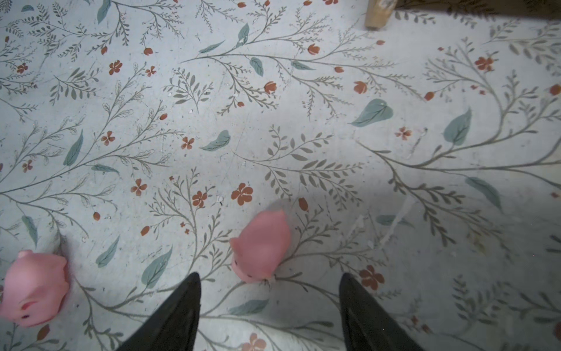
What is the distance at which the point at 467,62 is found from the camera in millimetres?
160

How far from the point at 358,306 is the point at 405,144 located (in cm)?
12.3

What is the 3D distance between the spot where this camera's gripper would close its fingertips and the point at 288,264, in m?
0.05

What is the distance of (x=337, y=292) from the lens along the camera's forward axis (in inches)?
5.16

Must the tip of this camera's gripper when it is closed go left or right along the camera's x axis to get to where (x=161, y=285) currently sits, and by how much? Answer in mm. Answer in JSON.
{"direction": "left", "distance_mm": 80}

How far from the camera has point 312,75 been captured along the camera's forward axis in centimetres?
17.7

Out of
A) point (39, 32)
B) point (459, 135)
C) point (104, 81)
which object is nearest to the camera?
point (459, 135)

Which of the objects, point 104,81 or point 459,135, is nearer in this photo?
point 459,135

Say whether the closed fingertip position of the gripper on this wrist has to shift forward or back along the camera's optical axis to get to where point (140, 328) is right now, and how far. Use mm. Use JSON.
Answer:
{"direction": "back", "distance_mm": 31}

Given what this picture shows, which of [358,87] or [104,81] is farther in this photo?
[104,81]

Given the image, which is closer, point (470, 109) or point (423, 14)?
point (470, 109)

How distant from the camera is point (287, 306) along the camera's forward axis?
0.13m

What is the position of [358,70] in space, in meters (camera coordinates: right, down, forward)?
(0.077, -0.082, 0.172)

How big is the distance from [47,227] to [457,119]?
1.146ft

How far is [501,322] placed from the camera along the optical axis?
0.379 feet

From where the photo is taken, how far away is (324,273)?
13.5 centimetres

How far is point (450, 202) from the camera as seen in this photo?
13.5cm

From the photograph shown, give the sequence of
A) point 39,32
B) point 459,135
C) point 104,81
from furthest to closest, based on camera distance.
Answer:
point 39,32 > point 104,81 > point 459,135

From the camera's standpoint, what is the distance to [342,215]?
0.469ft

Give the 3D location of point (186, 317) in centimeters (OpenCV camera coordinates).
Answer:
(-3.3, 5.5, 7.9)

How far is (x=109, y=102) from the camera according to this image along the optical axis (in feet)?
0.66

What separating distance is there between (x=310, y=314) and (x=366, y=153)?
114 millimetres

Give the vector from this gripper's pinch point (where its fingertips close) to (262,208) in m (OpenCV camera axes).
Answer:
(-0.005, -0.023, 0.058)

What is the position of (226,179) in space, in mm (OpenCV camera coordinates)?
(-36, 7, 162)

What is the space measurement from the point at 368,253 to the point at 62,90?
0.33 metres

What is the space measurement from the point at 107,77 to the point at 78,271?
0.18 m

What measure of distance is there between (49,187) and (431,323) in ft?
1.05
